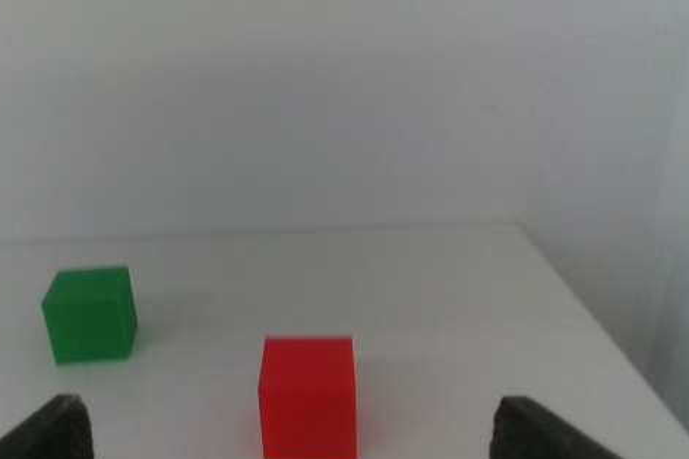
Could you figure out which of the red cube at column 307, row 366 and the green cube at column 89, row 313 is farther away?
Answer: green cube
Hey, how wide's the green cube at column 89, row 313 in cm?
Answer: 6.5
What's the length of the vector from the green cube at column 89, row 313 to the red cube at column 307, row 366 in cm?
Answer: 16.9
